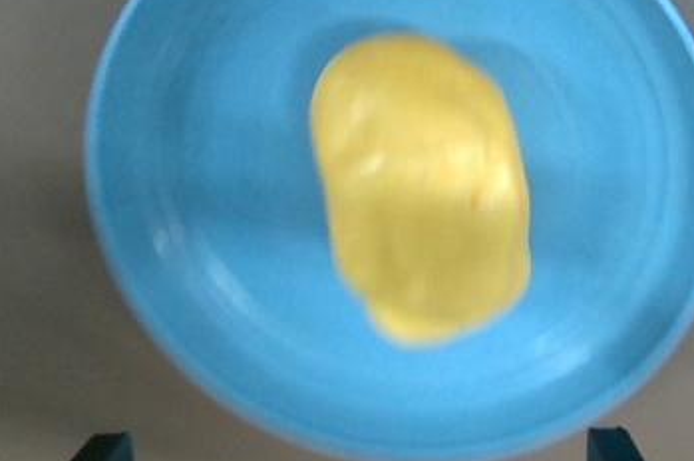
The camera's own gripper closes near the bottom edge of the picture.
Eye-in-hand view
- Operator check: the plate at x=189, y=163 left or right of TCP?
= left
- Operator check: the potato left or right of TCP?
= right
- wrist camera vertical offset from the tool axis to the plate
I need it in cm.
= up 5
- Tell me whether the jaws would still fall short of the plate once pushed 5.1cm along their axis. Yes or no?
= yes
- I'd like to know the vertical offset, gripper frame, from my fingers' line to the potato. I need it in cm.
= up 5
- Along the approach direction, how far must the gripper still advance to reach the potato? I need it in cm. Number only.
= 5
